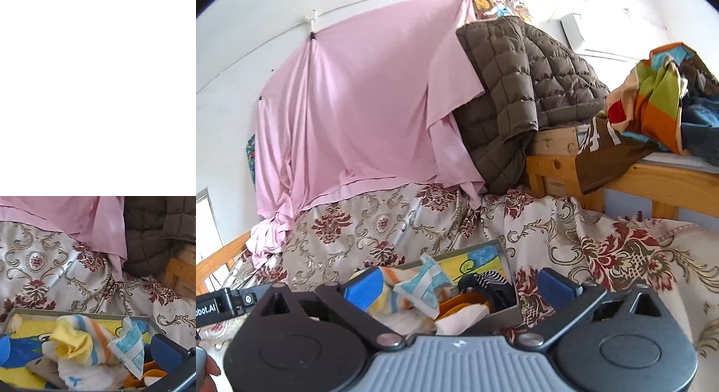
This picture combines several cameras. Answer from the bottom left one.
* **the socks seen at (86, 345) depth (cm):** 33.2
* **point (148, 362) depth from viewpoint (cm):** 36.7
* **point (127, 355) observed depth (cm):** 33.7
* **which nearer point (35, 379) or point (103, 315):** point (35, 379)
* **farther from lens, point (16, 266) or point (137, 201):** point (137, 201)
* **distance from the socks seen at (86, 345) to point (148, 362) (cm):** 11.9
* **depth reading for point (116, 226) (cm):** 78.8
